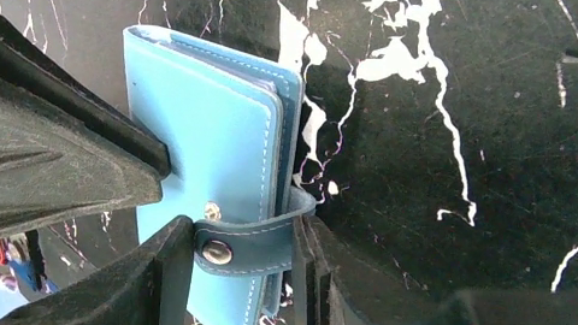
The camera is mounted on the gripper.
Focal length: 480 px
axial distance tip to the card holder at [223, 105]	0.8 inches.
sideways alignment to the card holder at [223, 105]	Left 0.2 inches.
